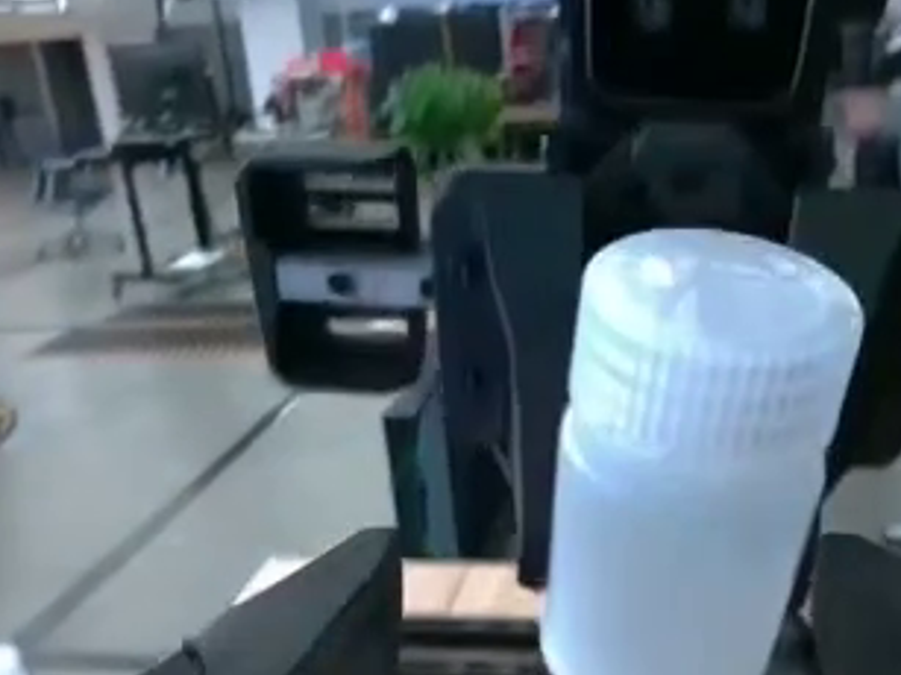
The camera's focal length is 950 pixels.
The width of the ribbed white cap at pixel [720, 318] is 0.030 m.
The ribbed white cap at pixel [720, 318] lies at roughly 0.098 m from the camera.
